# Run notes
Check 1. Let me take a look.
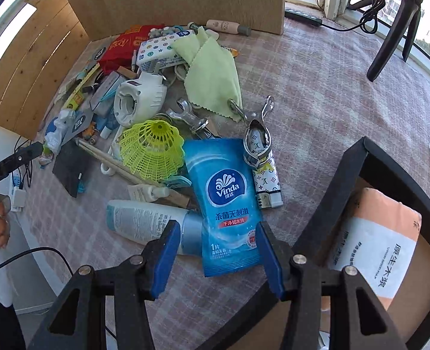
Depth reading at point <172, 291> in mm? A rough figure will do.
176 millimetres.

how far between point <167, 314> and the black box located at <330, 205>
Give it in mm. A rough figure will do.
213 millimetres.

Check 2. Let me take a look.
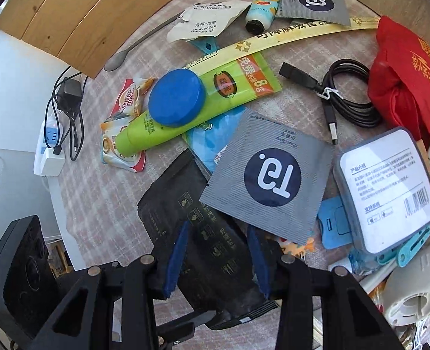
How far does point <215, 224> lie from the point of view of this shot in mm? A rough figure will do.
125 millimetres.

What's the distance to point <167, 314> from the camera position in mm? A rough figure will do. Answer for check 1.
171 millimetres.

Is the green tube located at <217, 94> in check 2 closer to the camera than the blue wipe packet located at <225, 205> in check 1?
Yes.

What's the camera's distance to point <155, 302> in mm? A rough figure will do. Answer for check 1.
178 millimetres.

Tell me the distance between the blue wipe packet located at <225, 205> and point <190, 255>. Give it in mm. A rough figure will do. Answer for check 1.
72 millimetres.

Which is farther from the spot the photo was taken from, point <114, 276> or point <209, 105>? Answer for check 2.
Point <209, 105>.

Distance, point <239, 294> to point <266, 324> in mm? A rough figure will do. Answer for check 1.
51 millimetres.

